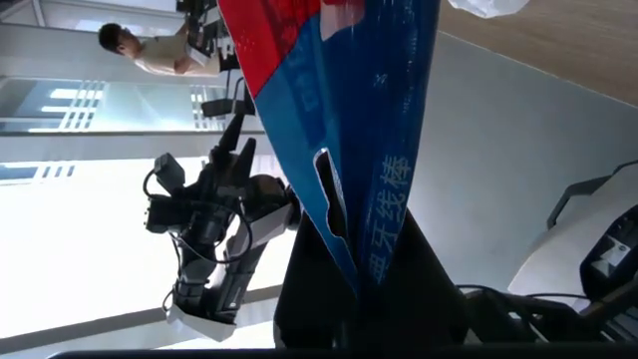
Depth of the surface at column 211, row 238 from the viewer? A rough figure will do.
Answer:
approximately 52 cm
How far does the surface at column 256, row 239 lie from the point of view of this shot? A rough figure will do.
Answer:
approximately 52 cm
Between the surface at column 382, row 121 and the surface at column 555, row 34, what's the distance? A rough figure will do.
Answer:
approximately 42 cm
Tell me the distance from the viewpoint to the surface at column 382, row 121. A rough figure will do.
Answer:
approximately 7 cm
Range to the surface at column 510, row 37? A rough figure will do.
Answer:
approximately 42 cm
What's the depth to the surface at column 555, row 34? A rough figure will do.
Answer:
approximately 37 cm
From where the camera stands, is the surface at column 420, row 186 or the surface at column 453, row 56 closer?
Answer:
the surface at column 453, row 56
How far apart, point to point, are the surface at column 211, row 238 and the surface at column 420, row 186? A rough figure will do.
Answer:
approximately 136 cm
